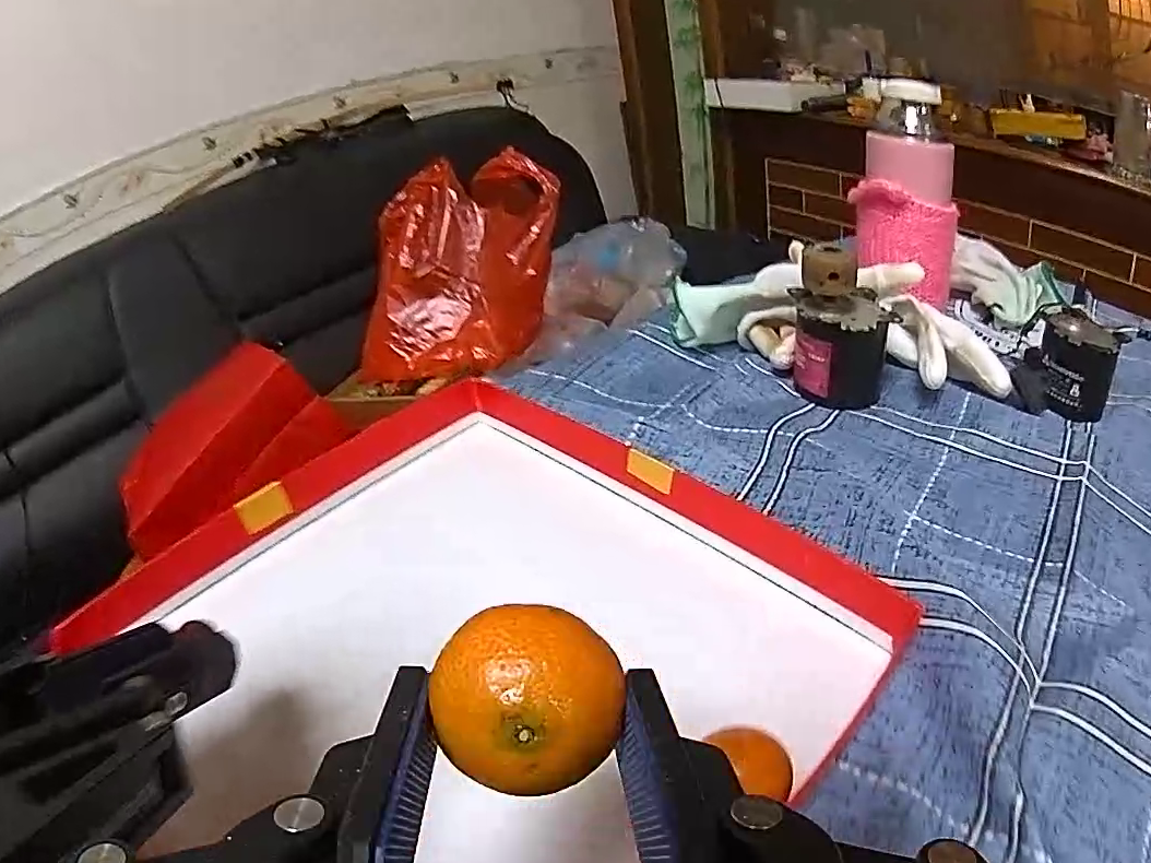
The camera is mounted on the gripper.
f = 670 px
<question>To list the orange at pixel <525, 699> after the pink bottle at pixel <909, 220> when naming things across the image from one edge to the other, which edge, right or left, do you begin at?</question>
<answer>Right.</answer>
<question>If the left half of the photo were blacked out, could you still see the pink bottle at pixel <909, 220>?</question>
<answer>Yes.</answer>
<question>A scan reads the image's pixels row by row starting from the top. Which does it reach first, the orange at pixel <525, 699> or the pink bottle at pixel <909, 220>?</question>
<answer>The pink bottle.</answer>
